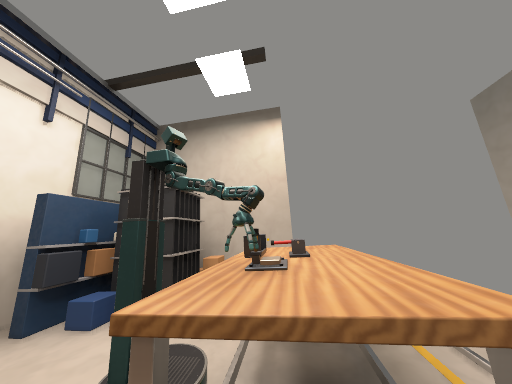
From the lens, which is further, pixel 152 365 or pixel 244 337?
pixel 152 365

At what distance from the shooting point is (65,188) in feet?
9.468

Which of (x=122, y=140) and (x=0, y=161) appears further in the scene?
(x=122, y=140)

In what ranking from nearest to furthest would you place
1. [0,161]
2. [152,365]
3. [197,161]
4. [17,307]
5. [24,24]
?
[152,365] < [17,307] < [0,161] < [24,24] < [197,161]

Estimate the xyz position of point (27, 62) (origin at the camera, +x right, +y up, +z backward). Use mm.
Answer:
(-3061, 1735, -2468)

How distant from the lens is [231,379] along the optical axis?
86.7 centimetres

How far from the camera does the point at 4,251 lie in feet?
7.248

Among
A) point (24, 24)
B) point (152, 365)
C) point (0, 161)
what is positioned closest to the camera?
point (152, 365)

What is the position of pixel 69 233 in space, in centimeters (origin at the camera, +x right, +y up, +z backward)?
(-243.3, -54.1, -240.4)

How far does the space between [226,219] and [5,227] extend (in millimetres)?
3121

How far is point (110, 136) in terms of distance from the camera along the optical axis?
12.050ft

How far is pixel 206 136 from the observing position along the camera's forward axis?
15.808ft

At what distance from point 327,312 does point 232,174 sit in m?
4.239

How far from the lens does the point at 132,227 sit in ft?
3.400

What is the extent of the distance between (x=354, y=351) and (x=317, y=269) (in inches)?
49.68

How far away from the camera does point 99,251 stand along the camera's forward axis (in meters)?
2.595

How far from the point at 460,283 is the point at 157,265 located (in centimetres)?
134.2

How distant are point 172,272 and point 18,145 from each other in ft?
8.558

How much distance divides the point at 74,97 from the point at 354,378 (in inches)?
195.48

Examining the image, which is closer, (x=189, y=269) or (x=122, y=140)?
(x=189, y=269)

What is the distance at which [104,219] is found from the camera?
9.460 ft

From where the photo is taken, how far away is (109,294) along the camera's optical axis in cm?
225.5

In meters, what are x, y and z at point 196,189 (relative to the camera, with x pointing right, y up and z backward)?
(-0.327, 0.014, -1.013)
